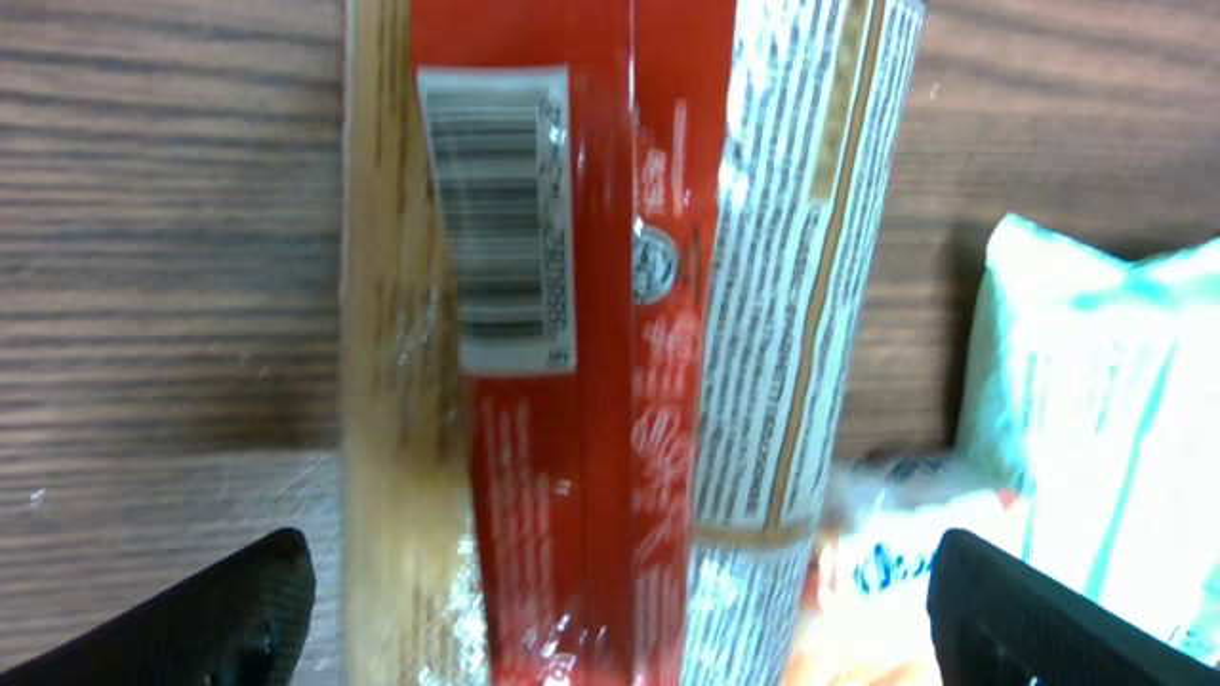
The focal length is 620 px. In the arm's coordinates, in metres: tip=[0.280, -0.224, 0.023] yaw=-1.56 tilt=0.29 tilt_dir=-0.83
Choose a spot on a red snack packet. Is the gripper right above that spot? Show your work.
Red snack packet: at (582, 446)
Going straight down, the gripper lands at: (605, 563)
Gap right in the picture: about -0.007 m
Gap up in the picture: about 0.025 m
Picture right, in the arm's axes = (cos(yaw), sin(yaw)) = (cos(-1.56), sin(-1.56)) = (0.011, -1.000)
Picture up, in the arm's axes = (-sin(yaw), cos(yaw)) = (1.000, 0.011)
Move = gap right * picture right + gap up * picture up = -0.007 * (0.011, -1.000) + 0.025 * (1.000, 0.011) = (0.025, 0.007) m
New position = tip + move = (0.280, -0.224) + (0.025, 0.007) = (0.305, -0.217) m
Length of the move = sqrt(0.025^2 + 0.007^2) = 0.026 m
Lined up (within 0.02 m)? 0.026 >= 0.02, so no
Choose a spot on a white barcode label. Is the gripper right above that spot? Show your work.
White barcode label: at (492, 107)
Going straight down, the gripper lands at: (605, 563)
Gap right in the picture: about -0.015 m
Gap up in the picture: about 0.064 m
Picture right, in the arm's axes = (cos(yaw), sin(yaw)) = (cos(-1.56), sin(-1.56)) = (0.011, -1.000)
Picture up, in the arm's axes = (-sin(yaw), cos(yaw)) = (1.000, 0.011)
Move = gap right * picture right + gap up * picture up = -0.015 * (0.011, -1.000) + 0.064 * (1.000, 0.011) = (0.064, 0.016) m
New position = tip + move = (0.280, -0.224) + (0.064, 0.016) = (0.344, -0.208) m
Length of the move = sqrt(0.064^2 + 0.016^2) = 0.066 m
Lined up (within 0.02 m)? 0.066 >= 0.02, so no
